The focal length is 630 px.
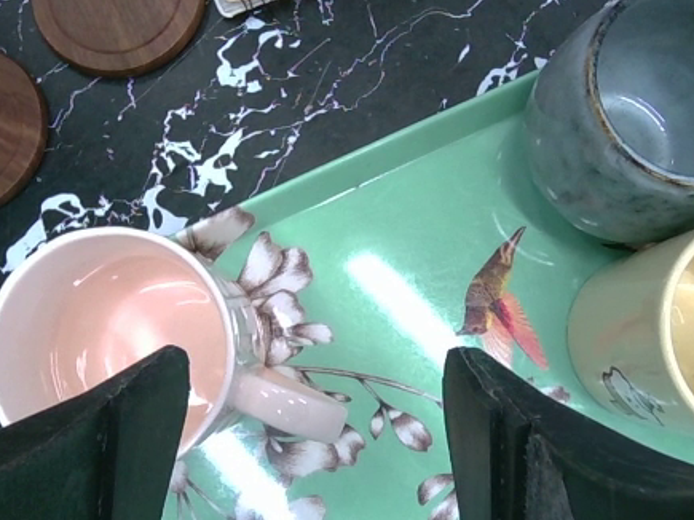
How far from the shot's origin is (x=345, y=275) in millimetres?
302

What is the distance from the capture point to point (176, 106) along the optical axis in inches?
12.65

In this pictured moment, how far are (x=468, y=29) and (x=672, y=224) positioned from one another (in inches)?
5.83

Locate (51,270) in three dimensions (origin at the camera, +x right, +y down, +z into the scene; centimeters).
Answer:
(-10.7, 0.4, 22.6)

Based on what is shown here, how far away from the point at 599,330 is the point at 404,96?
14.8cm

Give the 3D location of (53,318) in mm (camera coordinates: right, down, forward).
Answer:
(-112, 22, 238)

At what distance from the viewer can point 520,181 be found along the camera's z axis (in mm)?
306

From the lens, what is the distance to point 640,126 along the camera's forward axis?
301mm

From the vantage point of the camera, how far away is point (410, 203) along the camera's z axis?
0.306 m

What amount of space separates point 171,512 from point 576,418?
245 millimetres

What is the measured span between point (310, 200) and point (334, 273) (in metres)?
0.037

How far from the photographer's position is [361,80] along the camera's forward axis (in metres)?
0.321

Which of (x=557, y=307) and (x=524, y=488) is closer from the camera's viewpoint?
(x=524, y=488)

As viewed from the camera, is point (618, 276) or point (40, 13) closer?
point (618, 276)

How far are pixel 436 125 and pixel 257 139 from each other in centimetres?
8.9

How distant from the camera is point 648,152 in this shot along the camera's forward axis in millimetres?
298

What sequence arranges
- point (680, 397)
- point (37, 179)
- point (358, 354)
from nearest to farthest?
1. point (680, 397)
2. point (358, 354)
3. point (37, 179)

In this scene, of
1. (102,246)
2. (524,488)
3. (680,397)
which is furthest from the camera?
(102,246)

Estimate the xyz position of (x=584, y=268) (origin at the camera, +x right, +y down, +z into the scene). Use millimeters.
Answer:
(114, 4, 299)

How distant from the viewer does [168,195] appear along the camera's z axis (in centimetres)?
31.5

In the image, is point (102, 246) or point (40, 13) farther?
point (40, 13)

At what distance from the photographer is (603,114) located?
22.0cm

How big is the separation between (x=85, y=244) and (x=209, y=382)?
9.7 centimetres
